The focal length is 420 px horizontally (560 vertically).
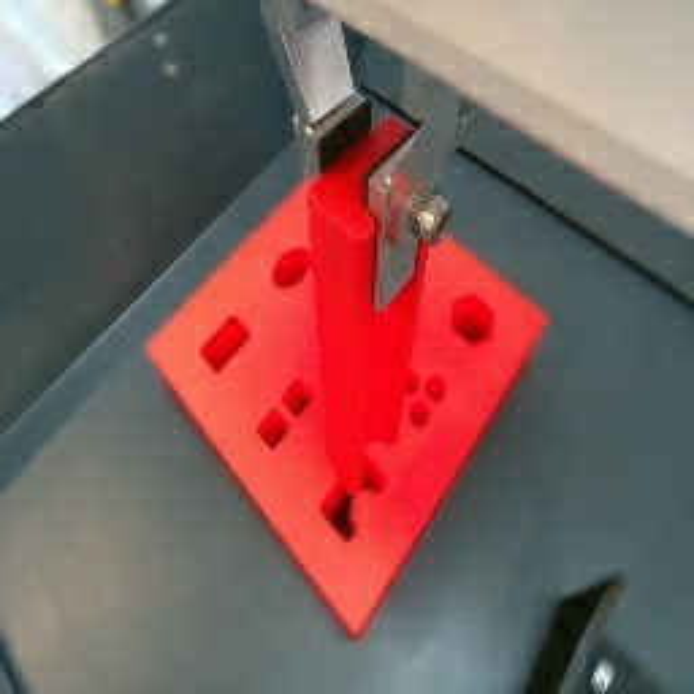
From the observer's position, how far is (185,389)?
1.040 feet

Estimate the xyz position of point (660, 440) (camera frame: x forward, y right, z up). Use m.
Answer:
(0.337, 0.258, -0.057)

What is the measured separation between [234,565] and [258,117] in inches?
13.30

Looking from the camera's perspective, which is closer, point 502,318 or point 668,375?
point 502,318

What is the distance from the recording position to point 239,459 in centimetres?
29.3

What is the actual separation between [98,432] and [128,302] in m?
0.101

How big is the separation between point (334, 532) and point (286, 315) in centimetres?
13.4

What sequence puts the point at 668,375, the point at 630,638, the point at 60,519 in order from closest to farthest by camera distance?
1. the point at 630,638
2. the point at 60,519
3. the point at 668,375

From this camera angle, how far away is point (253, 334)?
13.13 inches

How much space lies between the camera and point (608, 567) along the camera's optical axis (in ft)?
0.990

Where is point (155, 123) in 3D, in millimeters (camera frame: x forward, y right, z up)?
(378, -165, 151)

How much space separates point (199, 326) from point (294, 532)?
147 mm

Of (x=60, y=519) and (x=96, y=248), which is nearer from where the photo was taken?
(x=60, y=519)

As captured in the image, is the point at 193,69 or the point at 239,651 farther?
the point at 193,69

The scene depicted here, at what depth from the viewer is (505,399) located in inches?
14.05

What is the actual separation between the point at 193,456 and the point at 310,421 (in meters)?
0.113

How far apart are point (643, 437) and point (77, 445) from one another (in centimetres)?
46.9

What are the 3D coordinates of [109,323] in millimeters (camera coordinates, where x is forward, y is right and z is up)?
(404, -220, 17)

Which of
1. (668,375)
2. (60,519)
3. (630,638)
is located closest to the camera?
(630,638)

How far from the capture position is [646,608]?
0.953ft

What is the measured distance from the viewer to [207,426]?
0.304m

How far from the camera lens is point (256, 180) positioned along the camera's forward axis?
477mm

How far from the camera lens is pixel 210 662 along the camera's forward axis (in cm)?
28.8
